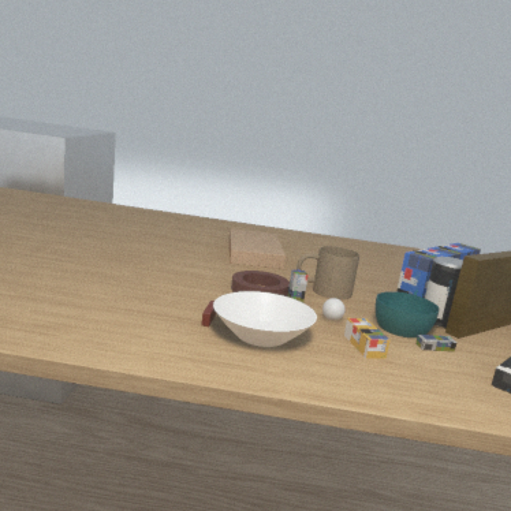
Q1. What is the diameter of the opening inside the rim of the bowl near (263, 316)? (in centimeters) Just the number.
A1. 15.9

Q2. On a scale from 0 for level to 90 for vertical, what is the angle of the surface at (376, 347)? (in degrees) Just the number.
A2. 89

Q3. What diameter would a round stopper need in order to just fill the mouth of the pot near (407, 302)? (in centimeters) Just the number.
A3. 10.6

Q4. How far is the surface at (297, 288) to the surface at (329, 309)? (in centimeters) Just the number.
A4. 9.6

